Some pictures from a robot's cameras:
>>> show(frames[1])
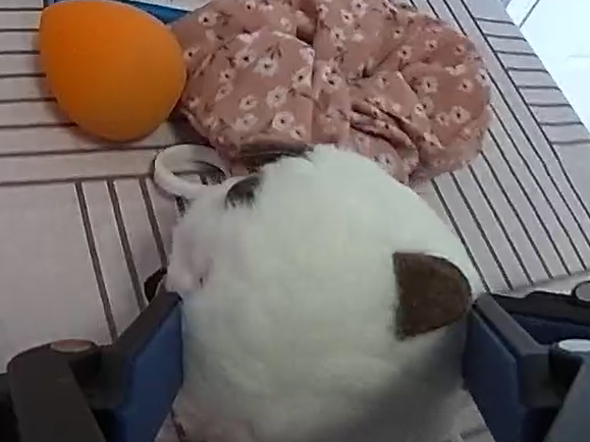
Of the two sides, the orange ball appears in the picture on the left.
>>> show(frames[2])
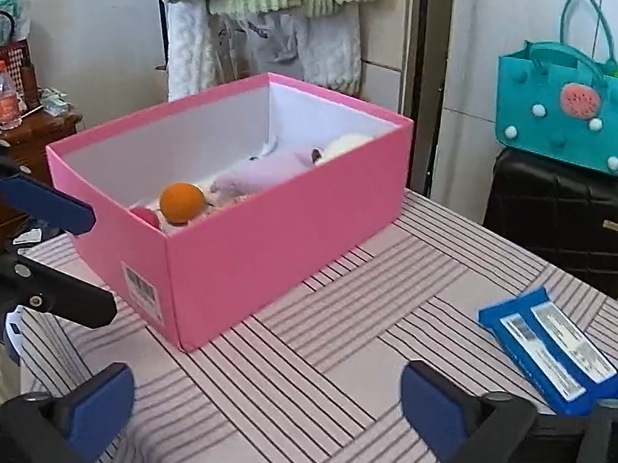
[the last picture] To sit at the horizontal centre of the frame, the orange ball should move right.
